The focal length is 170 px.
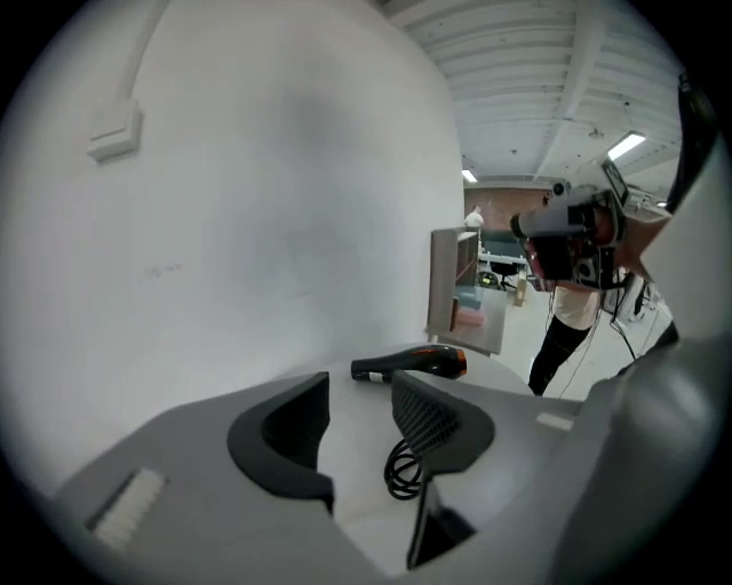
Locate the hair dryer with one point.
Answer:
(408, 365)

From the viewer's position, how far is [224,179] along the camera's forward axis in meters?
0.232

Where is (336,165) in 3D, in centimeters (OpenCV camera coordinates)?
(-7.8, -34.2, 40.4)

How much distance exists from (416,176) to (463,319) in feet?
2.913

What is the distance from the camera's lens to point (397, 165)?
1.951 feet

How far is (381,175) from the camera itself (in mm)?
540

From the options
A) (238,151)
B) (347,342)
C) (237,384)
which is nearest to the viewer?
(238,151)

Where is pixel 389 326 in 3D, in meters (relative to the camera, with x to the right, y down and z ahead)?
(0.105, 0.157, 0.751)

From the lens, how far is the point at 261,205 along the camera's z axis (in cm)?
29.7

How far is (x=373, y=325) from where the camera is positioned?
66.1cm

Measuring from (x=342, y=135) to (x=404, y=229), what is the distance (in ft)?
1.409

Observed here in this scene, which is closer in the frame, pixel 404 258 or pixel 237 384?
pixel 237 384

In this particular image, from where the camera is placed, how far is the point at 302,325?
0.427 meters

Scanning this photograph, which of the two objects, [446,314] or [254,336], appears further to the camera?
[446,314]

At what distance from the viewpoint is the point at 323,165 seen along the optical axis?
1.233 feet

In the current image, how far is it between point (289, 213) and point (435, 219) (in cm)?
87.6

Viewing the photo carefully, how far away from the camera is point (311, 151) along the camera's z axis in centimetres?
34.2

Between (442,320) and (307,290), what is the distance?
86.7 centimetres
